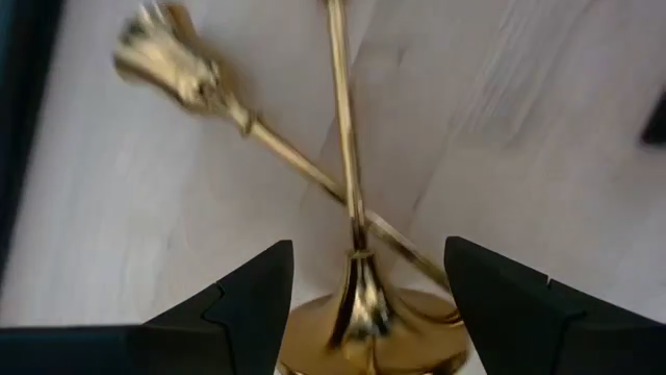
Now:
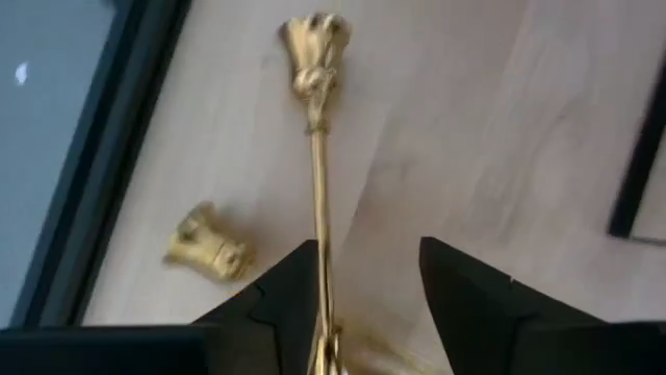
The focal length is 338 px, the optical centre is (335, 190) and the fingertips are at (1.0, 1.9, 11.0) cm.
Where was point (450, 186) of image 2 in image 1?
[456, 77]
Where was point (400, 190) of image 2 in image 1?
[394, 78]
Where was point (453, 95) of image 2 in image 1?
out of view
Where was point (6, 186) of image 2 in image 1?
out of view
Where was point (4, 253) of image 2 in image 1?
out of view
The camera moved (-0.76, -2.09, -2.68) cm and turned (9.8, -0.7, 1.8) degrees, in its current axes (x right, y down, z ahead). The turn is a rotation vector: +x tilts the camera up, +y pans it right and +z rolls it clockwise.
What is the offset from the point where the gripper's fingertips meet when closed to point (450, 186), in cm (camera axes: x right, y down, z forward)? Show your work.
In image 1: (456, 77)
Lens distortion: small
Corrected for the turn = (456, 77) rotated by (-9.8, 0.7, -1.8) degrees = (453, 134)
Parallax in y = 134 - 186 = -52 px
Pixels from centre = 134 - 190 = -56 px
Depth = (focal length × move down - pixels from centre × move ahead) / parallax = (338 × (-2.09) - (-56) × (-2.68)) / (-52) = (-706.42 - 150.08) / (-52) = -856.5 / (-52) = 16.5 cm
Right of the camera = (x - centre x) × depth / focal length = (450 - 335) × 16.5 / 338 = 5.6 cm
Down from the camera = (y - centre y) × depth / focal length = (186 - 190) × 16.5 / 338 = -0.2 cm
From the fingertips = (right, down, depth) - fingertips = (5.6, -0.2, 16.5) - (1.0, 1.9, 11.0) = (4.6, -2.1, 5.5) cm
Is that point where the fingertips would close? no
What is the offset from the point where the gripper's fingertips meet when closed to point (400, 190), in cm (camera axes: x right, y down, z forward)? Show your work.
In image 1: (394, 78)
Lens distortion: small
Corrected for the turn = (394, 78) rotated by (-9.8, 0.7, -1.8) degrees = (393, 137)
Parallax in y = 137 - 190 = -53 px
Pixels from centre = 137 - 190 = -53 px
Depth = (focal length × move down - pixels from centre × move ahead) / parallax = (338 × (-2.09) - (-53) × (-2.68)) / (-53) = (-706.42 - 142.04) / (-53) = -848.46 / (-53) = 16.0 cm
Right of the camera = (x - centre x) × depth / focal length = (400 - 335) × 16.0 / 338 = 3.1 cm
Down from the camera = (y - centre y) × depth / focal length = (190 - 190) × 16.0 / 338 = 0.0 cm
From the fingertips = (right, down, depth) - fingertips = (3.1, 0.0, 16.0) - (1.0, 1.9, 11.0) = (2.1, -1.9, 5.0) cm
Is that point where the fingertips would close? no
